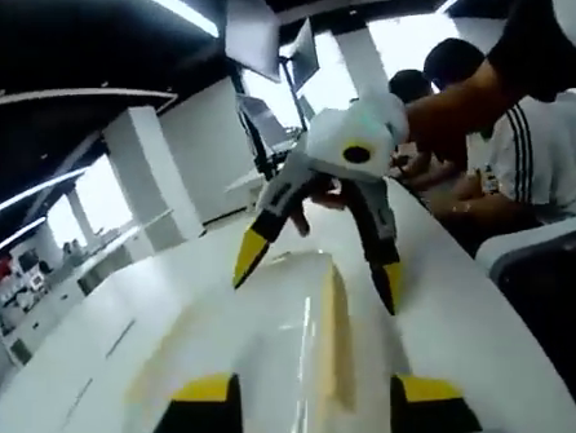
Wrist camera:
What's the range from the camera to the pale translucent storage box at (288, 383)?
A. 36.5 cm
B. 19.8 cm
B
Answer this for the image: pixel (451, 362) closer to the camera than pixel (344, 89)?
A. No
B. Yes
B
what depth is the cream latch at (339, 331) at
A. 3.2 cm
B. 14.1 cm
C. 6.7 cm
B
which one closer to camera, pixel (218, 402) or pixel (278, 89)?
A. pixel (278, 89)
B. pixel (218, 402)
B
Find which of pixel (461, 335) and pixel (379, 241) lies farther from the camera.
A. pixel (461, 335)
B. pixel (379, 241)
B
